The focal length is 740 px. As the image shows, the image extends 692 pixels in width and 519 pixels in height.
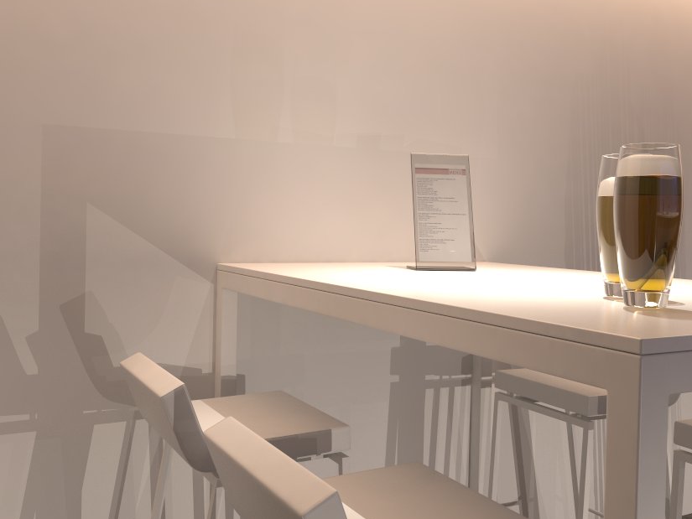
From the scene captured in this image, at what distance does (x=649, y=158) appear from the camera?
116 cm

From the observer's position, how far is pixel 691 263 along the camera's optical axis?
319 cm

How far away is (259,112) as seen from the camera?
7.27ft

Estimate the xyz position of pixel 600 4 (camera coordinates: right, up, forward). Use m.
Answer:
(0.99, 0.99, 2.86)

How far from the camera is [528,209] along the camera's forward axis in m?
2.74

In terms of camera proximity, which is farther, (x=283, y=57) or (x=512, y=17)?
(x=512, y=17)

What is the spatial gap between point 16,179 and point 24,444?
0.70 m

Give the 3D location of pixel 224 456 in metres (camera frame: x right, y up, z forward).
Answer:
(-0.19, -0.31, 1.18)

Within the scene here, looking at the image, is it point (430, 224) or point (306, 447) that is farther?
point (430, 224)

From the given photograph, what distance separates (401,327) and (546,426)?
1738 mm

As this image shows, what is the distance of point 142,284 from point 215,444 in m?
0.97

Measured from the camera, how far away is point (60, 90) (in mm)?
1944

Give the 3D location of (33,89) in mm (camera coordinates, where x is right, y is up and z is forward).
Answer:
(-815, 443, 1912)

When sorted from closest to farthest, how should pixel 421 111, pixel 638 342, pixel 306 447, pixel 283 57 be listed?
pixel 638 342 < pixel 306 447 < pixel 283 57 < pixel 421 111

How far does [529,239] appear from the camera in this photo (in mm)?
2749

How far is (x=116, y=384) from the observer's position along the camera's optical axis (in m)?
2.06

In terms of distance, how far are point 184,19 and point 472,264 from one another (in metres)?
1.07

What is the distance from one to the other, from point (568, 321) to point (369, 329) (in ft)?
4.77

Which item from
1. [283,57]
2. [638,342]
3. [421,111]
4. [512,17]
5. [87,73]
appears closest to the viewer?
[638,342]

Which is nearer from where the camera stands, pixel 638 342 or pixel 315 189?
pixel 638 342

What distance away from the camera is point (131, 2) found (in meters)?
2.02

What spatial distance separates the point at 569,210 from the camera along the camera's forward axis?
9.31 ft

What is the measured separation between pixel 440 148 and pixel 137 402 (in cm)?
131
